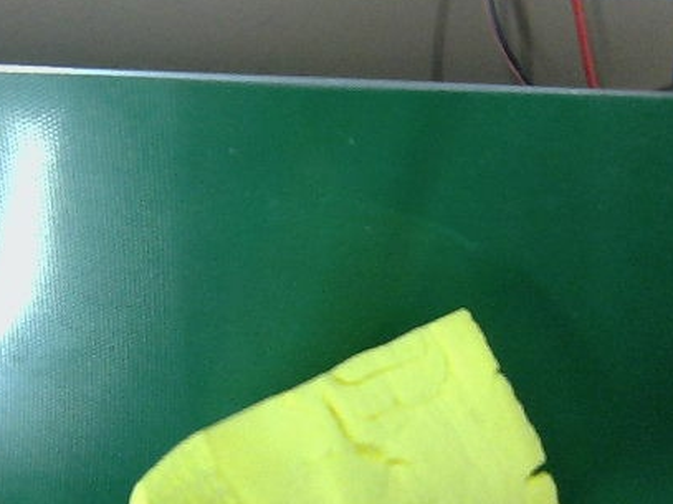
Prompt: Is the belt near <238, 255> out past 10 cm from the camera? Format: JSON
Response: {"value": true}

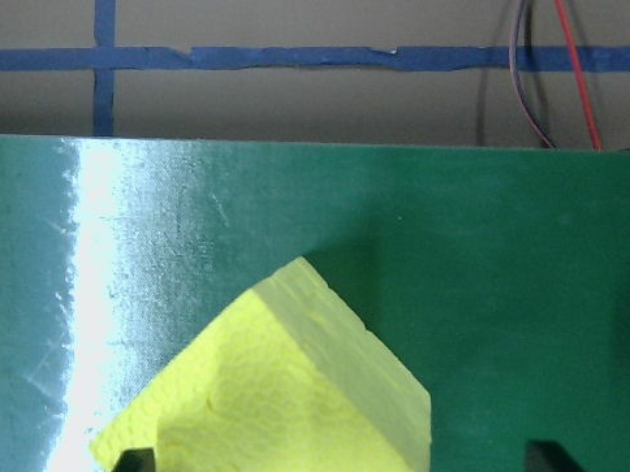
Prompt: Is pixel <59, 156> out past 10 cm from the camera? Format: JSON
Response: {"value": true}

